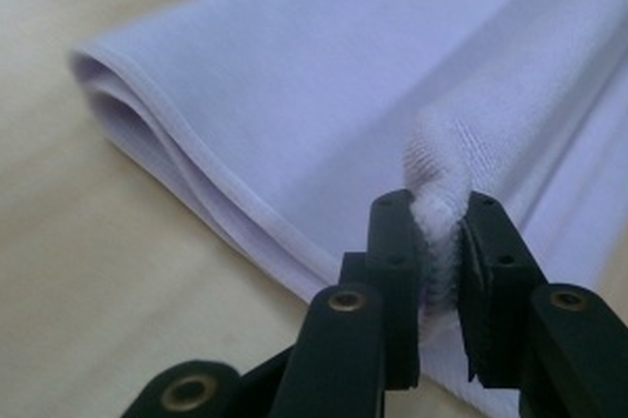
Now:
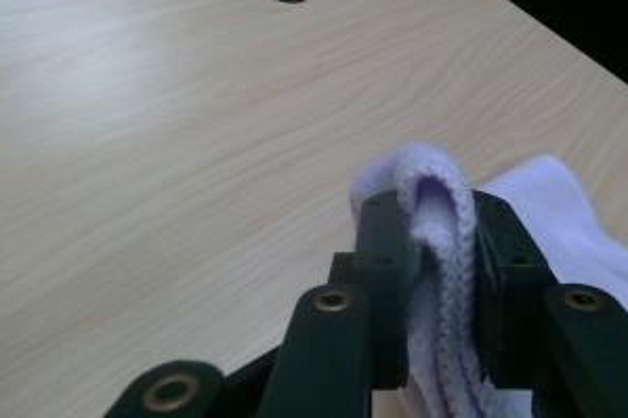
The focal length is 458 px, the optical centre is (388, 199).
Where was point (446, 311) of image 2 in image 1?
moved
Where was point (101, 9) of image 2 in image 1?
out of view
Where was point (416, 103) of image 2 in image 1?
out of view
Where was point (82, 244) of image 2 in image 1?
out of view
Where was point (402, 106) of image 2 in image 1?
out of view
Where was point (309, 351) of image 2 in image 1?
on the gripper
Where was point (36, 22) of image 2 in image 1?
out of view
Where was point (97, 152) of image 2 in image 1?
out of view
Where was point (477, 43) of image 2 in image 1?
out of view
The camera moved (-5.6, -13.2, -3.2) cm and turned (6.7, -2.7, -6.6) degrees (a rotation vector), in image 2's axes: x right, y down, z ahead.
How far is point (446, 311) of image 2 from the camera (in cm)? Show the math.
In image 1: it moved, so can't triangulate
Estimated depth ≈ 9.5 cm
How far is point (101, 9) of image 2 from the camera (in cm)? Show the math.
In image 1: out of view, so can't triangulate
Estimated depth ≈ 33.4 cm
